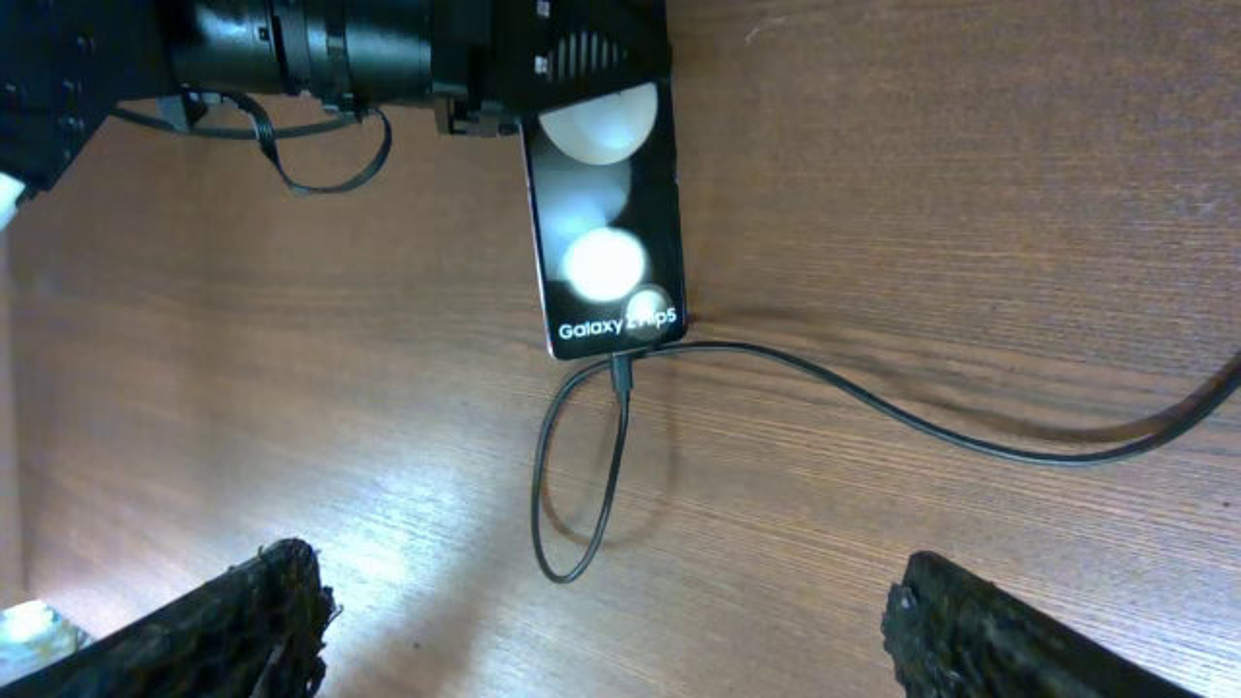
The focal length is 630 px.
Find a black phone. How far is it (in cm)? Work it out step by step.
Pixel: (605, 200)
Edge pixels: (533, 230), (678, 213)
Size in pixels = √((678 - 533)² + (230 - 213)²) = 146 px
True size ≈ 7.1 cm
Distance from the camera = focal length × true size / size in pixels = 630 × 7.1 / 146 = 30.6 cm
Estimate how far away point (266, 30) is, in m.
0.211
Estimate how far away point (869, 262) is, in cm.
27.8
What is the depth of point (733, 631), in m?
0.321
